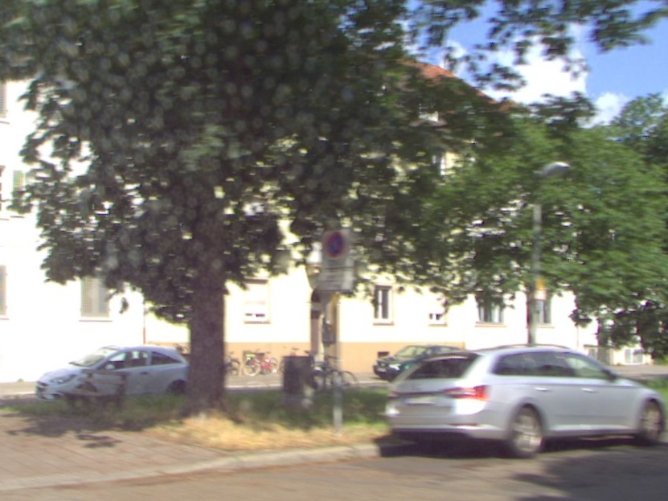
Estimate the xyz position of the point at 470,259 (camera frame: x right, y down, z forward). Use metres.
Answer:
(3.54, 0.27, 21.76)

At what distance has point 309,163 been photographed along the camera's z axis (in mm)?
11795

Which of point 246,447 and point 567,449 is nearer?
point 246,447

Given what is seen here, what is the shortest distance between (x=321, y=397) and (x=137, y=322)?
13.4m

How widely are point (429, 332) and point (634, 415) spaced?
26.8 metres

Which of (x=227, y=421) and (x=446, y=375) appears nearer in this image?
(x=446, y=375)

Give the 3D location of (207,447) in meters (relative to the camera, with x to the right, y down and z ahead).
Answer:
(-1.72, 2.58, 10.49)

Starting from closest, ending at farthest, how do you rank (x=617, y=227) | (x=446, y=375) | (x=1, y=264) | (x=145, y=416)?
(x=446, y=375)
(x=145, y=416)
(x=617, y=227)
(x=1, y=264)

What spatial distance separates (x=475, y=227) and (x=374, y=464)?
11.8 meters

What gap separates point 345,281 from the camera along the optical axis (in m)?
12.0

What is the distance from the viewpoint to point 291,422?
12424 mm

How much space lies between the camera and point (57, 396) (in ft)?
57.7

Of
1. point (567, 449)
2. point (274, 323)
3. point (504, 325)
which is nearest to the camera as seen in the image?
point (567, 449)

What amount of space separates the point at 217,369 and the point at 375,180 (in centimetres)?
417

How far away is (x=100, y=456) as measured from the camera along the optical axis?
992 cm

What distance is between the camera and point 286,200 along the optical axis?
1389 centimetres

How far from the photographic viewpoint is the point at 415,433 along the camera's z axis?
10.8 meters

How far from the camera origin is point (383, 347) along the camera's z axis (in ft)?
120

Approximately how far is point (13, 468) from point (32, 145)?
147 inches

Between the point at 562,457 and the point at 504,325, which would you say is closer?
the point at 562,457

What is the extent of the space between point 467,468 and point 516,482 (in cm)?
94

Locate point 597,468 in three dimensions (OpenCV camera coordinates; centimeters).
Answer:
(310, 252, 976)

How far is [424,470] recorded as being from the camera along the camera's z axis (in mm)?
9360
